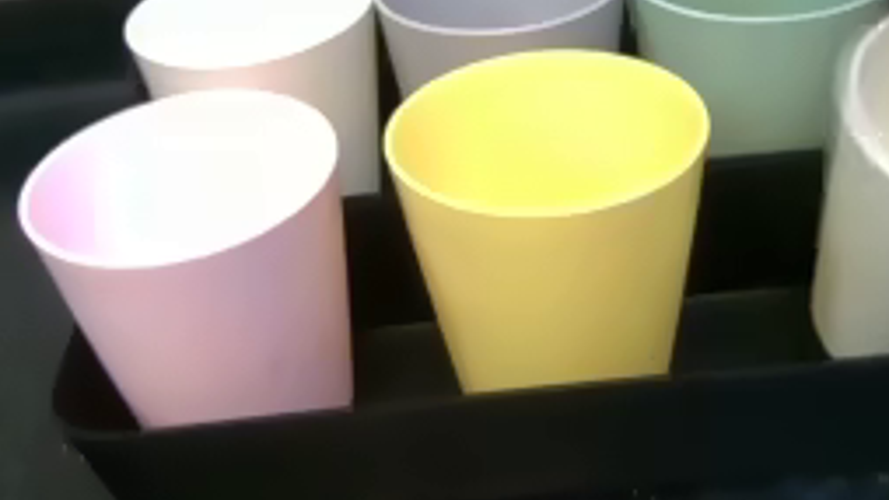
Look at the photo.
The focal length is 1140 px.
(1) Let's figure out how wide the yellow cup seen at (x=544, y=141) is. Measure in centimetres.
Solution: 6.3 cm
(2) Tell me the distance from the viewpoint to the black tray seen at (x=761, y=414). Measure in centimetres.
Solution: 26.9 cm
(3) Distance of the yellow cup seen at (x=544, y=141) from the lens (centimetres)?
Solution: 29.8 cm
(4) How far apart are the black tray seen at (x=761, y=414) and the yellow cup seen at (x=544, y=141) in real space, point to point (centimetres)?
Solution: 8.9 cm
